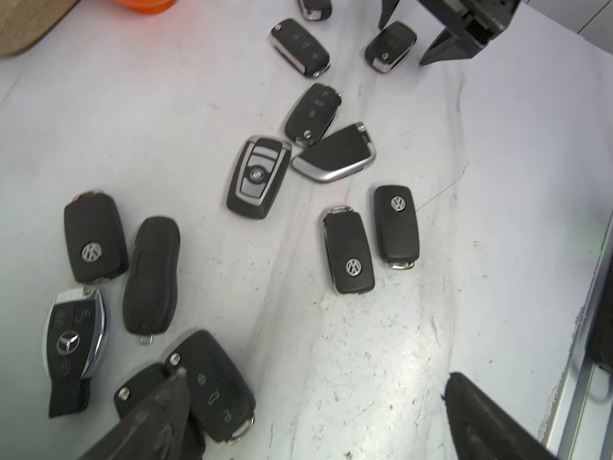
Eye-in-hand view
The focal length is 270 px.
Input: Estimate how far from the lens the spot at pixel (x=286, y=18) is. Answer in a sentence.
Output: The spot at pixel (x=286, y=18) has a depth from the camera of 29.7 cm.
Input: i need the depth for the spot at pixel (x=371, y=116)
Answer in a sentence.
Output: The camera sees the spot at pixel (x=371, y=116) at a depth of 26.7 cm.
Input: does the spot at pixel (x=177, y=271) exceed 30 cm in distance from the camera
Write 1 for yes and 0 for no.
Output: 0
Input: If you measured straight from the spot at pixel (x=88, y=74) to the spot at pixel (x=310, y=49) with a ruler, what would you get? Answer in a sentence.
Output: Between the spot at pixel (x=88, y=74) and the spot at pixel (x=310, y=49), the distance is 20.7 cm.
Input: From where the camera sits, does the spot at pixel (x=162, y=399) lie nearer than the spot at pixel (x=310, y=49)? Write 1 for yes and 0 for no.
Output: 1
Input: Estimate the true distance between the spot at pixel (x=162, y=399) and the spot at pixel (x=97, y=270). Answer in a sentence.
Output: The spot at pixel (x=162, y=399) and the spot at pixel (x=97, y=270) sit about 14.7 cm from each other.
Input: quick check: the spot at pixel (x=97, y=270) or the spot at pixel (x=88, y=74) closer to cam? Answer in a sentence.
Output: Of the two, the spot at pixel (x=97, y=270) and the spot at pixel (x=88, y=74), the one nearest the camera is the spot at pixel (x=97, y=270).
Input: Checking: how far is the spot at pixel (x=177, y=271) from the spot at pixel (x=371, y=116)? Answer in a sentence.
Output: Measured point to point, the spot at pixel (x=177, y=271) and the spot at pixel (x=371, y=116) are 22.1 cm apart.
